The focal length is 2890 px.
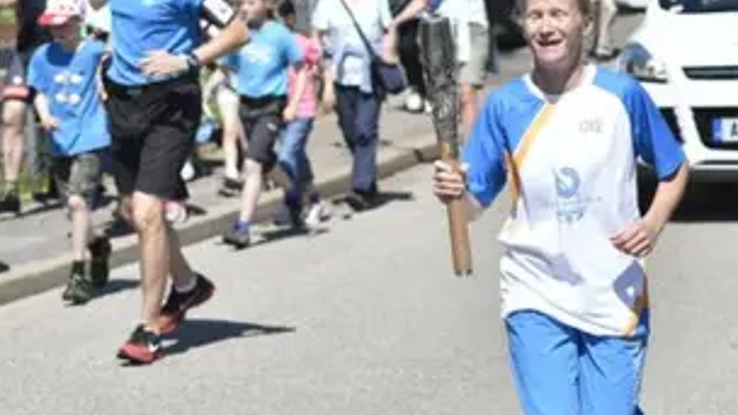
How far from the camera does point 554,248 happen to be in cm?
767

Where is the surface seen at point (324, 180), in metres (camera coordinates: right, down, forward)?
(-0.29, -0.17, 18.95)

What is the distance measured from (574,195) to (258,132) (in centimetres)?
879

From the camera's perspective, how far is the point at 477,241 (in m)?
16.4

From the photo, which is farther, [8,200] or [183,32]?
[8,200]

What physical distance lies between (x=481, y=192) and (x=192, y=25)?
479 centimetres

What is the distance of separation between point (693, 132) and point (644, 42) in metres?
0.76

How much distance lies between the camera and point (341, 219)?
1761cm

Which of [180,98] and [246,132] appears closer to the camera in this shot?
[180,98]

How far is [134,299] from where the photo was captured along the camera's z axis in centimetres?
1444

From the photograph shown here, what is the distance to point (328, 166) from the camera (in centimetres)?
1987

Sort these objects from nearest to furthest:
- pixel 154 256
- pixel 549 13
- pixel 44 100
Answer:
1. pixel 549 13
2. pixel 154 256
3. pixel 44 100

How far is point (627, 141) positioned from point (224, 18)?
473 cm

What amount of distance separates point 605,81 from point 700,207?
966 cm

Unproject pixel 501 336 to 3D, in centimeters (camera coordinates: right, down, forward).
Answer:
(58, 56, 1258)

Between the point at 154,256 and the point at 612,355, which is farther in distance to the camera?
the point at 154,256

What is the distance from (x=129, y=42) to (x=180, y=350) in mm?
1377

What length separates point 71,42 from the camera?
607 inches

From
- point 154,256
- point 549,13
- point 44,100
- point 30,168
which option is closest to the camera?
point 549,13

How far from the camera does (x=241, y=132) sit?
1861cm

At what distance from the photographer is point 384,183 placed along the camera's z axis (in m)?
19.7

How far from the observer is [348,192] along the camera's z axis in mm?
18503

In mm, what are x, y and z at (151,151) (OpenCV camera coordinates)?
(-906, -233, 12145)
